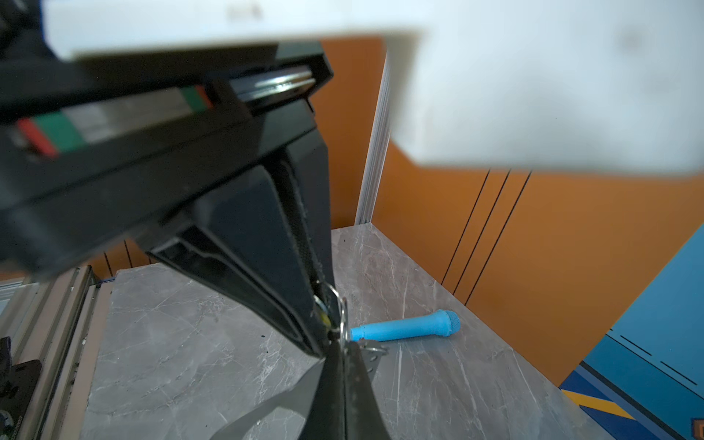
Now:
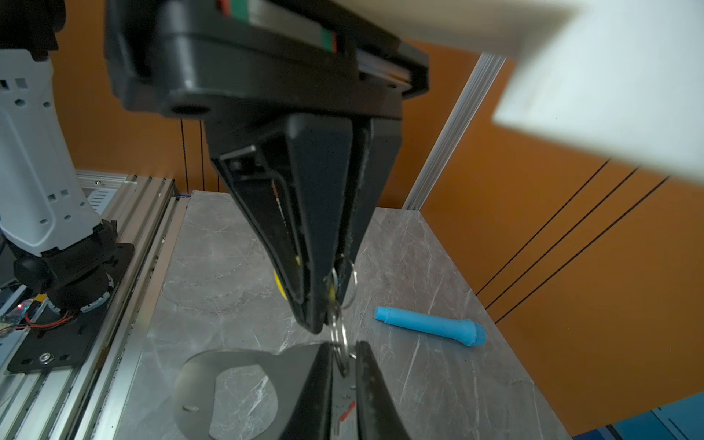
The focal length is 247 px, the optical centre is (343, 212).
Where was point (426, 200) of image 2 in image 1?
[374, 209]
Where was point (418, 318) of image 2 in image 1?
[393, 326]
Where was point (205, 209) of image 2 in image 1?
[135, 288]
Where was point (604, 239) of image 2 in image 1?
[523, 198]
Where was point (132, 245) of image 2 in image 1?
[38, 361]
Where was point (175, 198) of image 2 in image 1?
[95, 287]
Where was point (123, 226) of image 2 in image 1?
[23, 340]
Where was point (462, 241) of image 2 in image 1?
[416, 238]
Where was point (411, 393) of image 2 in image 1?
[407, 408]
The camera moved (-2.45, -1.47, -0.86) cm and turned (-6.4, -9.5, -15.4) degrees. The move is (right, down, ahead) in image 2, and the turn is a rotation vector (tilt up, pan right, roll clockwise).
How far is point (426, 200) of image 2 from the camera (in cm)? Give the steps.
Same point in image 1: (374, 209)
Lens distortion: small
Corrected for the turn = (374, 209) rotated by (6.4, 9.5, 15.4) degrees = (420, 195)
Shift in x = 420 - 426 = -6 px, too small to triangulate
Depth by eye: about 84.7 cm
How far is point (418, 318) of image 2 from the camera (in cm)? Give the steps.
Same point in image 1: (393, 326)
Lens distortion: small, but non-square pixels can throw off triangulation
Depth by eye: about 49.9 cm
